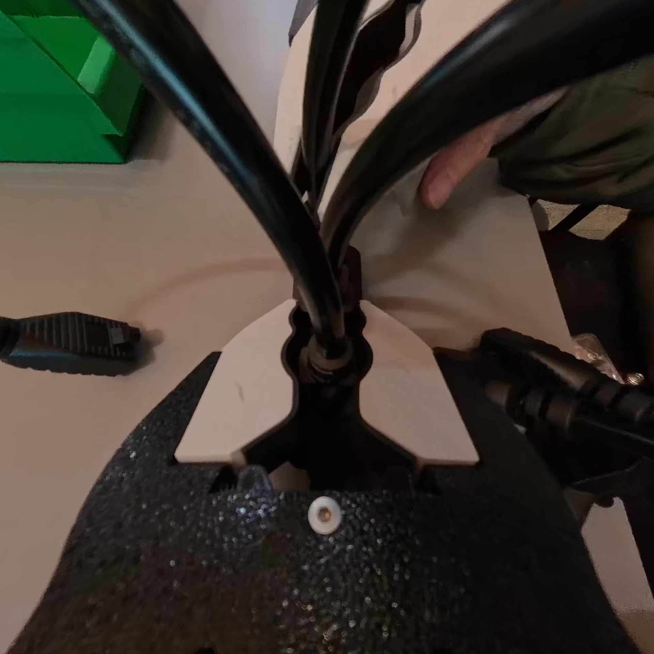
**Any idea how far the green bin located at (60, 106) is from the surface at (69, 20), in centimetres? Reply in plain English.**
From the green bin located at (60, 106) to the surface at (69, 20) it is 20.9 centimetres.

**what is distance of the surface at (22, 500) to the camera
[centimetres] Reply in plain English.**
From the viewpoint of this photo, the surface at (22, 500) is 13.8 centimetres away.

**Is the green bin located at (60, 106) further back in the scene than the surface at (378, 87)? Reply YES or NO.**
YES

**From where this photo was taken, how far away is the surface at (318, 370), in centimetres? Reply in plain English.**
The distance between the lens and the surface at (318, 370) is 11.3 centimetres.

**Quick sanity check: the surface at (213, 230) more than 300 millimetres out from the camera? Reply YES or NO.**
NO

